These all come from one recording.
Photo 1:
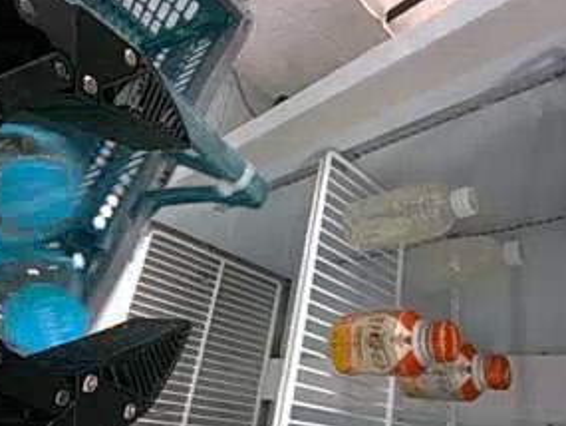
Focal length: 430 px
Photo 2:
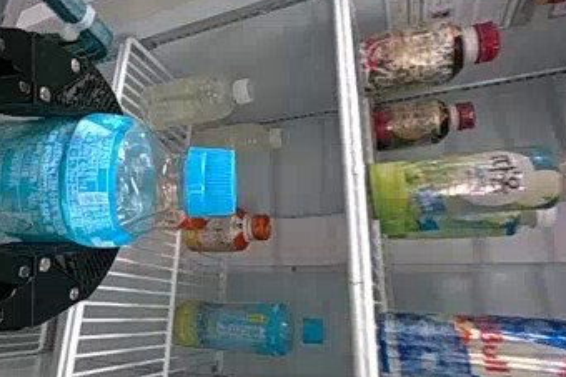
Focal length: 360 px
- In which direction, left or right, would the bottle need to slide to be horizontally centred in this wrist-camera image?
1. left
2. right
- 2
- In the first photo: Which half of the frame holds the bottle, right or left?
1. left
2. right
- 2
